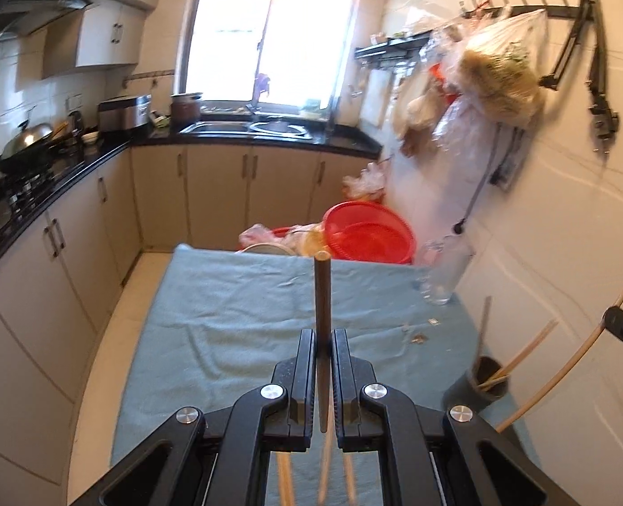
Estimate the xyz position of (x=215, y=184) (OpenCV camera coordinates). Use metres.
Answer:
(-0.545, -0.393, 1.462)

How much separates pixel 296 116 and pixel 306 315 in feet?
5.560

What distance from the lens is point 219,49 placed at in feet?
4.940

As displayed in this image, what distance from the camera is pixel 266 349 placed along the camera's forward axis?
437mm

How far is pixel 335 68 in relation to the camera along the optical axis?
165.3 cm

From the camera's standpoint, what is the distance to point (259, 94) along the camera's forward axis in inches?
59.93

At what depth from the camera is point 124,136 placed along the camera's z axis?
3.915 feet

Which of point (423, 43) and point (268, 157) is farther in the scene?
point (268, 157)

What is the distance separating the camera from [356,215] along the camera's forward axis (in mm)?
1086

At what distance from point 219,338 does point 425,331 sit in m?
0.410

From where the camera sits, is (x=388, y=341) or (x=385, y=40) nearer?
(x=388, y=341)

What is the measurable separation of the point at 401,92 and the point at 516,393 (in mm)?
1269

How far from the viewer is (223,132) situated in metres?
1.404

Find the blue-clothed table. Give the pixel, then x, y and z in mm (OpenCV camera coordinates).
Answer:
[236, 308], at (-142, 104, 500)

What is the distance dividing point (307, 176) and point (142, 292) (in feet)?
3.839

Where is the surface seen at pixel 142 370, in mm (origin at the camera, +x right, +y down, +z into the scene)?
(-270, 181, 347)

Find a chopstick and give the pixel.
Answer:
(322, 299)

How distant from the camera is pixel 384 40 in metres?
1.081

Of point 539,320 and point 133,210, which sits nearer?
point 539,320
